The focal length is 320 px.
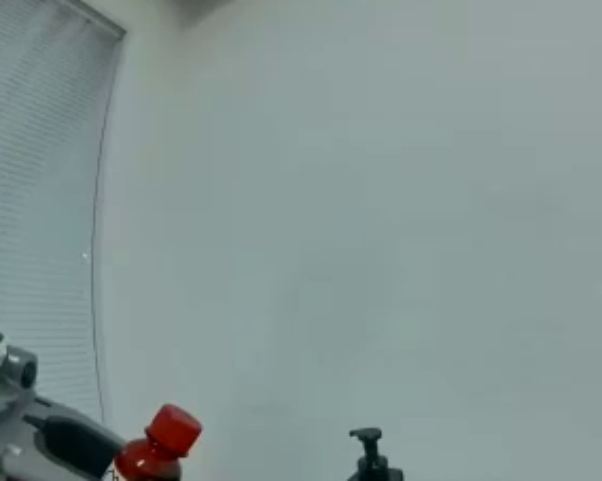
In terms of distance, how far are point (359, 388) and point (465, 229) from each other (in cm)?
43.7

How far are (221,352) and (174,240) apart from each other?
370 mm

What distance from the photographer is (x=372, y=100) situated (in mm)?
892

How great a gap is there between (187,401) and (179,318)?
0.233 metres

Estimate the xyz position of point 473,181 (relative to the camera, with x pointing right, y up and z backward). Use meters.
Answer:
(0.395, 0.157, -0.712)

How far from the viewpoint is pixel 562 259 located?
0.579 metres

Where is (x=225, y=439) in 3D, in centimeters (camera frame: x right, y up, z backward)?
(-21.1, -50.5, -71.7)

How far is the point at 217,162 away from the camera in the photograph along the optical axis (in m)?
1.001

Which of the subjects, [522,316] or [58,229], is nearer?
[522,316]

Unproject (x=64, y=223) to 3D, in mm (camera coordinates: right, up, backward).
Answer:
(-685, 88, -866)

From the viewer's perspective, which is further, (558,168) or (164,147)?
(164,147)

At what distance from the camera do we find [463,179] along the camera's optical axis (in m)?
0.724

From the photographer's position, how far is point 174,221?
0.975 metres

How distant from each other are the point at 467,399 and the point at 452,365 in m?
0.082

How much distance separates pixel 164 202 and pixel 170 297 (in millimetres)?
311

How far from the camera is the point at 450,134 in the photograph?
772mm

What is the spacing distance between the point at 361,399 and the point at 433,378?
17.1cm

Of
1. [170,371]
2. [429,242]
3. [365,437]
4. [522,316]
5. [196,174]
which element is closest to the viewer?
[365,437]

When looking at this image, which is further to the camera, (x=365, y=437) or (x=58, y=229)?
(x=58, y=229)

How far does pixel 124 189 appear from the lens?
1084 millimetres

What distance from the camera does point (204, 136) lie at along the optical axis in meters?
1.059

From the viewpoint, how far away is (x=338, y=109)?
0.922 metres

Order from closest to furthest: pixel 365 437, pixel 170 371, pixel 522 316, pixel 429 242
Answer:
pixel 365 437
pixel 522 316
pixel 429 242
pixel 170 371
